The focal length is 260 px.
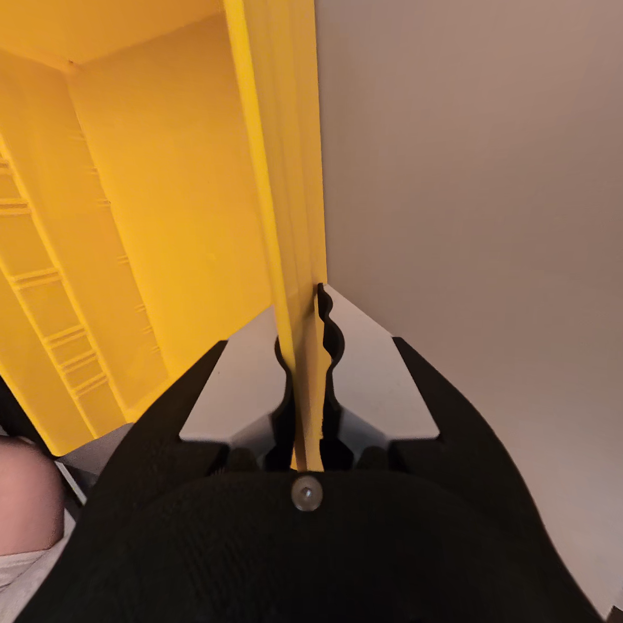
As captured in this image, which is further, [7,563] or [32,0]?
[7,563]

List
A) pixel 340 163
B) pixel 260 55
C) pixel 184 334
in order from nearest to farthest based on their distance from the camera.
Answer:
pixel 260 55 → pixel 340 163 → pixel 184 334

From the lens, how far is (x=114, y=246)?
213mm

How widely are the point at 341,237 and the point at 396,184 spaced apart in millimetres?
43

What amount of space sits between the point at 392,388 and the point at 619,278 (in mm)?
147

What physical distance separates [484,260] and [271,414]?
145mm

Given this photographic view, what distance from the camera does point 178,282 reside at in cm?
21.6

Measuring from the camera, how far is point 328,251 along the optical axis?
0.174 m

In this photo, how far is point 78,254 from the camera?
19.1 cm

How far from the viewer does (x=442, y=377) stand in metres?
0.080

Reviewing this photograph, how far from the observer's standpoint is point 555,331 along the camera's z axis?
0.149 meters

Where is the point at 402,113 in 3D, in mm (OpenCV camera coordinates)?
(46, -101, 133)

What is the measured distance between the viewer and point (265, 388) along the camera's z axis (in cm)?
7.6

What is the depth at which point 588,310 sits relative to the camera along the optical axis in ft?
0.460

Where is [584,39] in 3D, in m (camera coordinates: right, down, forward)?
(0.109, -0.109, 0.105)

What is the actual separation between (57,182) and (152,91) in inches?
3.60

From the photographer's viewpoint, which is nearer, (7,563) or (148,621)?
(148,621)
